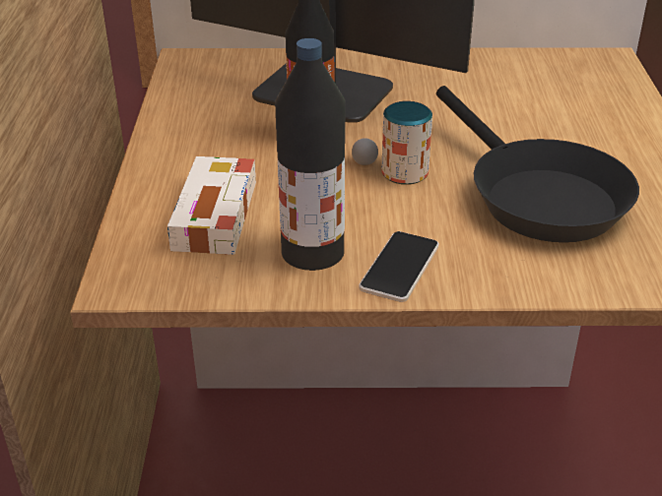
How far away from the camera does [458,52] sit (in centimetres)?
153.8

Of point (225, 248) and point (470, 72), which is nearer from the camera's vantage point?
point (225, 248)

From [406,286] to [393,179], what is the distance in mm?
265

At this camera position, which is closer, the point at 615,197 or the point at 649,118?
the point at 615,197

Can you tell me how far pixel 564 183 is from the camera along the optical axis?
144.7cm

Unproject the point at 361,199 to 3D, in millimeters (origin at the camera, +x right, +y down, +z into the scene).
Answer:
(45, -74, 1420)

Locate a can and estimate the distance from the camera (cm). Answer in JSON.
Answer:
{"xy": [406, 142], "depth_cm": 140.4}

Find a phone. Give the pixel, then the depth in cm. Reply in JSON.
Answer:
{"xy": [399, 267], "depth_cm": 127.1}

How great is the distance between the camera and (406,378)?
7.851 ft

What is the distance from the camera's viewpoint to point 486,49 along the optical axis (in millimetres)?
1850

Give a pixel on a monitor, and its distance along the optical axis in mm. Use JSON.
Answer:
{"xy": [363, 31], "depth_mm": 1595}

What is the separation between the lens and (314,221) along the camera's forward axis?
123.1 centimetres

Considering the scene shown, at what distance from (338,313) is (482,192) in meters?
0.299

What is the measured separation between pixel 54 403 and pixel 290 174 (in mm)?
605

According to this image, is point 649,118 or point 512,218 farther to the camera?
point 649,118

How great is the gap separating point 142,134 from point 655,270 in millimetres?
847

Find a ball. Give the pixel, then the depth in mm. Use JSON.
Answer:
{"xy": [364, 152], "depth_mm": 1470}

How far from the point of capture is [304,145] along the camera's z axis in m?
1.164

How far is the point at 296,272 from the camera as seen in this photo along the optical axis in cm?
127.6

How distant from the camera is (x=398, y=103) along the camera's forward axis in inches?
56.43

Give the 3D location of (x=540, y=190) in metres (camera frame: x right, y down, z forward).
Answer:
(0.319, -0.088, 1.431)
